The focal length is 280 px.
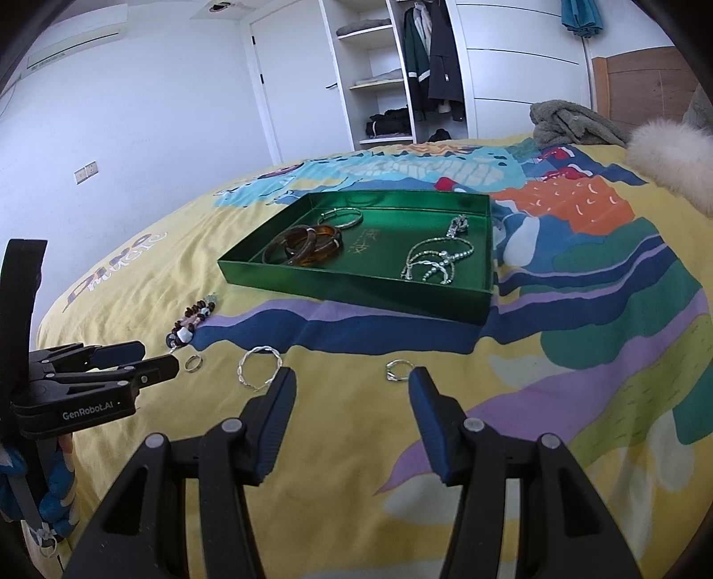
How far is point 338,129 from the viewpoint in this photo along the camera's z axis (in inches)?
77.66

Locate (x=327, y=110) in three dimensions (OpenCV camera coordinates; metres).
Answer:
(-0.214, -1.584, 1.887)

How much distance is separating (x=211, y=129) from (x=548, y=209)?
239.1 cm

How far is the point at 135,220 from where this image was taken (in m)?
1.373

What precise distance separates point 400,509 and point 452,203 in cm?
36.7

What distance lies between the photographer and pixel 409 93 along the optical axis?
3.966 feet

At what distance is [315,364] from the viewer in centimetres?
20.2

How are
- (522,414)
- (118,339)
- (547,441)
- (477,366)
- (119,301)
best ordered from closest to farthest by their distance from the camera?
(547,441) < (522,414) < (477,366) < (118,339) < (119,301)

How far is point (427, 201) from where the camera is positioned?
37.1 centimetres

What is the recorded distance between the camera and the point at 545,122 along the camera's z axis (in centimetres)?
49.4

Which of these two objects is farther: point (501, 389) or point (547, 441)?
point (501, 389)

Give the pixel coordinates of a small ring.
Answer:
(395, 370)

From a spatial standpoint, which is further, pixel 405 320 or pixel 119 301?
pixel 119 301

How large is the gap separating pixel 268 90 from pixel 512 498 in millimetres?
2874

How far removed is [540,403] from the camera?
5.04 inches

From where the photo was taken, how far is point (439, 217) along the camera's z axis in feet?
1.164

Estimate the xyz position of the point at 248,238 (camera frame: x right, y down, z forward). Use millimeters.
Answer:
(-141, -83, 347)

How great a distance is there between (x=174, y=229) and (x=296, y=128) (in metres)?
1.992
